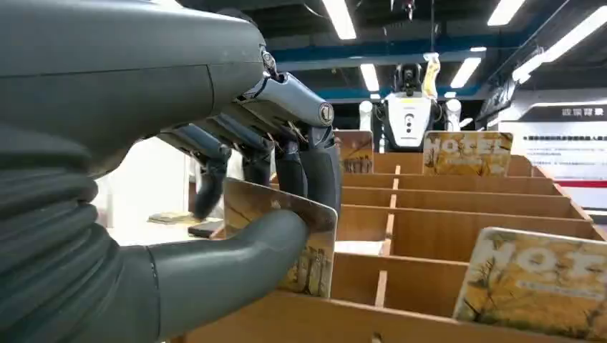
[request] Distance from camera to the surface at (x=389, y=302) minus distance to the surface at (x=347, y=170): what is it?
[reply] -3.5 inches
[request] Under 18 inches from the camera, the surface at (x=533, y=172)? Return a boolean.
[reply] True
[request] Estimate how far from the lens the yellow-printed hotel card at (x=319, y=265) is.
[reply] 4.6 inches
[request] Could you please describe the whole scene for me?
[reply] A dark grey robotic hand is holding a printed card over a brown wooden organiser divided into compartments, where other cards marked "HOTEL" are standing. In the background there is a white and black robot, a panel with writing on it and bright strip lights on the ceiling.
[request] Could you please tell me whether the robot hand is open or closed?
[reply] The hand is closed, with its thumb and fingers pinching something between them.
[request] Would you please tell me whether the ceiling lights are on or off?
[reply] The ceiling lights are on.
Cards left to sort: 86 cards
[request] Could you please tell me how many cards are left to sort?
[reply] There are 86 cards left to sort.
